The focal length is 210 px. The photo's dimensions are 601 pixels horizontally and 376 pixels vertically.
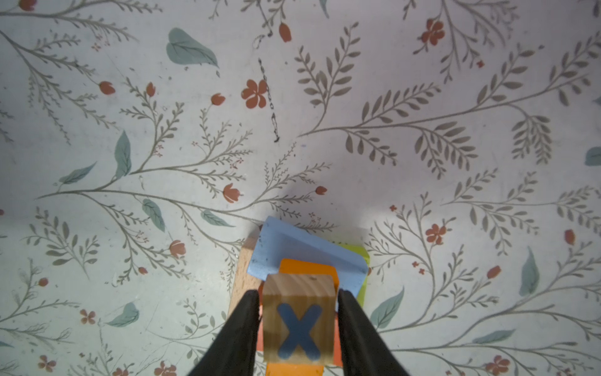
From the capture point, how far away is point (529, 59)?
121 mm

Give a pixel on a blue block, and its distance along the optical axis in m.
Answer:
[292,248], 0.110 m

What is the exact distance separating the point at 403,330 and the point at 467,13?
19.2cm

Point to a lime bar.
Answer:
(359, 252)

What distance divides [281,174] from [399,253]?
0.093m

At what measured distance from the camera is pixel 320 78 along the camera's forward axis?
126 mm

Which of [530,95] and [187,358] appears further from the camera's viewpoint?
[187,358]

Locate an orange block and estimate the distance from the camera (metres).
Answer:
(306,267), 0.108 metres

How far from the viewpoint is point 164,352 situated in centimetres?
15.7

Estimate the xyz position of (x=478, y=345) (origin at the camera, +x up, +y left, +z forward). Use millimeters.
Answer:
(-108, -128, 149)

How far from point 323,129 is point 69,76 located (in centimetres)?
16.1

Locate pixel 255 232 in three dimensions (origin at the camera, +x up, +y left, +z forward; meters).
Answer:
(-0.031, 0.029, 0.141)

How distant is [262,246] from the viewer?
4.38 inches

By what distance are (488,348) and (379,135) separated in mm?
163

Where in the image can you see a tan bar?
(243, 270)

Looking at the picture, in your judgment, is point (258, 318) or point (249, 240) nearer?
point (258, 318)

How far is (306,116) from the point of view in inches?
5.10

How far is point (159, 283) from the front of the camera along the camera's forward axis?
5.86 inches

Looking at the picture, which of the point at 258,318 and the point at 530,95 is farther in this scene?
the point at 530,95

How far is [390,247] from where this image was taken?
5.52 inches

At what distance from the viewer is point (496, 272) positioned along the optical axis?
141 millimetres
